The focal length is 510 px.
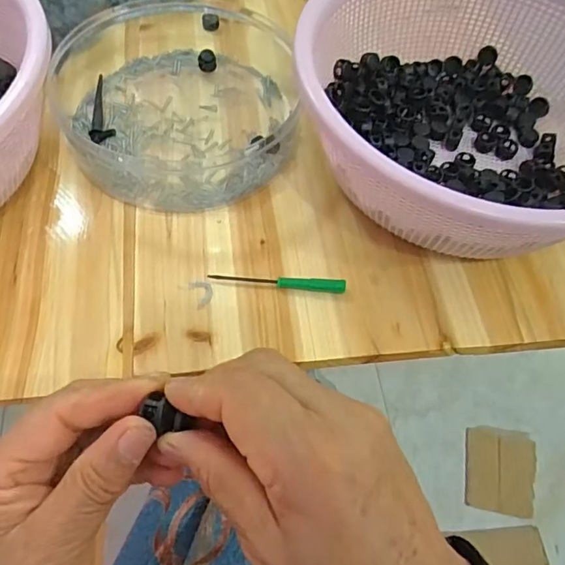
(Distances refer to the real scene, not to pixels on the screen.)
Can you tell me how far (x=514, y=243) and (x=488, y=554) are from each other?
91.9 centimetres

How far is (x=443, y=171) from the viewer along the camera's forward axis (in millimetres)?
421

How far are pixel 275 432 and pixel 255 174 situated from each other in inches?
11.23

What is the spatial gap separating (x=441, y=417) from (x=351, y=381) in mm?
212

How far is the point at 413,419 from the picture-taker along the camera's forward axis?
113.1 centimetres

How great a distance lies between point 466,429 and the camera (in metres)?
1.13

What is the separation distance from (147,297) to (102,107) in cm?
18.9

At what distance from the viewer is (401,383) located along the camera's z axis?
1158mm

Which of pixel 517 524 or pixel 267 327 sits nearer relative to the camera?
pixel 267 327

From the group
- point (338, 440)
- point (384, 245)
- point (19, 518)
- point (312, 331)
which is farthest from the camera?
point (384, 245)

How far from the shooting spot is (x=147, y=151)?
0.42 metres

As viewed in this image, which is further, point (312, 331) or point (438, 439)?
point (438, 439)

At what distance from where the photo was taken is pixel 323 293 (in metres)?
0.37

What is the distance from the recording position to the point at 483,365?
1.19 meters

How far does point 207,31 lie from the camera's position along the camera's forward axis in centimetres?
52.2

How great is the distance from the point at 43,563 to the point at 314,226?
0.929 ft

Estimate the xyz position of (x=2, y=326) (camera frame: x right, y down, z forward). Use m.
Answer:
(-0.188, 0.030, 0.346)

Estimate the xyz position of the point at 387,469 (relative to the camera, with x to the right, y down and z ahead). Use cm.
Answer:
(3.5, 6.2, 17.0)

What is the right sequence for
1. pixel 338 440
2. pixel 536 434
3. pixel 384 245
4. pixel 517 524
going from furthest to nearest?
pixel 536 434
pixel 517 524
pixel 384 245
pixel 338 440

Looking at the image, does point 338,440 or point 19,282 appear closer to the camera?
point 338,440

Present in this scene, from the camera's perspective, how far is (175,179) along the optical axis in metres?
0.41

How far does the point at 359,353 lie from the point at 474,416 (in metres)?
0.94

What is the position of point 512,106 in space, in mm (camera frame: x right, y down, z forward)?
(208, -159, 465)
